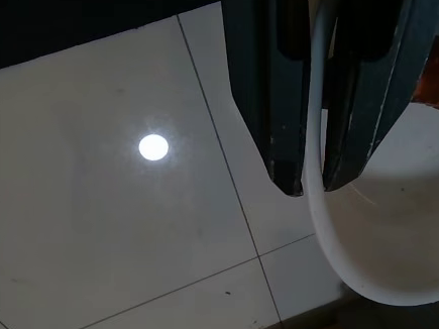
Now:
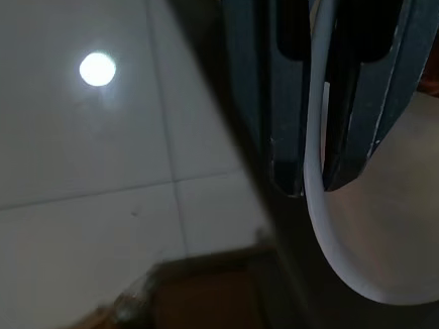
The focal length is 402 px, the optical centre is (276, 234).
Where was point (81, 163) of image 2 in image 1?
[175, 261]
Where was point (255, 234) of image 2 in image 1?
[339, 287]
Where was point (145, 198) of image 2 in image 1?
[235, 278]
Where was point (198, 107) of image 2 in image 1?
[269, 188]
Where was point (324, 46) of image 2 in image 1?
on the gripper
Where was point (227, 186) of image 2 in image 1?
[307, 250]
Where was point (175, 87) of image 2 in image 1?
[246, 177]
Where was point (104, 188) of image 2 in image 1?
[197, 277]
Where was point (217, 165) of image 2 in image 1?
[295, 233]
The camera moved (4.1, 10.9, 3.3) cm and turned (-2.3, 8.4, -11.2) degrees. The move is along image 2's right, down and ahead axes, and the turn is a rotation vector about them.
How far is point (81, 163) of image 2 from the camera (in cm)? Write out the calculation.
Match in image 1: (175, 261)
Lens distortion: small
Without the rotation = (175, 261) rotated by (2.3, -8.4, 11.2) degrees = (108, 219)
Disparity in y = 219 - 163 = 56 px
Pixels from centre = 219 - 234 = -15 px
Depth = (focal length * move down - pixels from centre * move ahead) / disparity = (402 * 10.9 - (-15) * 3.3) / 56 = (4381.8 - (-49.5)) / 56 = 4431.3 / 56 = 79.1 cm
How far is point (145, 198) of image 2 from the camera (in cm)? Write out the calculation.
Match in image 1: (235, 278)
Lens distortion: small
Without the rotation = (235, 278) rotated by (2.3, -8.4, 11.2) degrees = (168, 248)
Disparity in y = 248 - 198 = 50 px
Pixels from centre = 248 - 234 = 14 px
Depth = (focal length * move down - pixels from centre * move ahead) / disparity = (402 * 10.9 - 14 * 3.3) / 50 = (4381.8 - 46.2) / 50 = 4335.6 / 50 = 86.7 cm
